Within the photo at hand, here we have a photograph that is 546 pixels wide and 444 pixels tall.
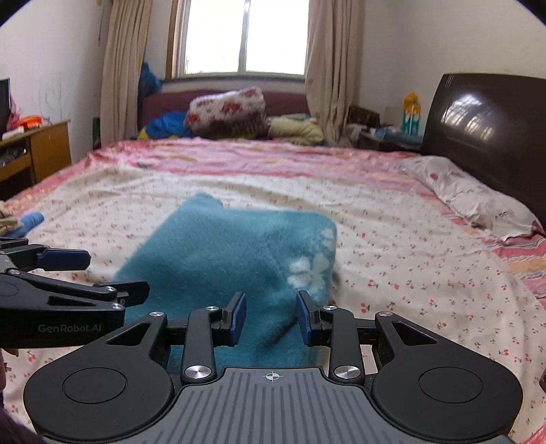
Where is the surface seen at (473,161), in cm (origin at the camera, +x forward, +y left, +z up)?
(91.5, -96.4, 36.4)

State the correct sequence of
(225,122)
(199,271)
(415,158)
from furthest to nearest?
(225,122), (415,158), (199,271)

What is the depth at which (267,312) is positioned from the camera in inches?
8.27

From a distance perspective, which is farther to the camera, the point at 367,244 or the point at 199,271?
the point at 367,244

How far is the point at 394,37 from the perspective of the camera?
165.8 cm

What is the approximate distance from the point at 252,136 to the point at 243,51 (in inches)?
43.60

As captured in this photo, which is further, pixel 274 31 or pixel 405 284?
pixel 274 31

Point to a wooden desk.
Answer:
(34, 150)

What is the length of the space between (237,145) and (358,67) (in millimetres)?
1706

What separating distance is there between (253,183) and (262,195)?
87 millimetres

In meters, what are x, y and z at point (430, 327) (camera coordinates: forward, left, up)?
(0.263, -0.196, -0.114)

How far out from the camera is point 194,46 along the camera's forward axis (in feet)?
6.496

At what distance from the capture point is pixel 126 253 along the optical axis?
34.4 centimetres

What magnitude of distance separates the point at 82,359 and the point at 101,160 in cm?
115.0

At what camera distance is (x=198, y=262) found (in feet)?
0.758

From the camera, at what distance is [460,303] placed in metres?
0.308

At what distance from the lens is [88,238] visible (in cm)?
36.2

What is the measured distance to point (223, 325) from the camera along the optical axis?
9.1 centimetres
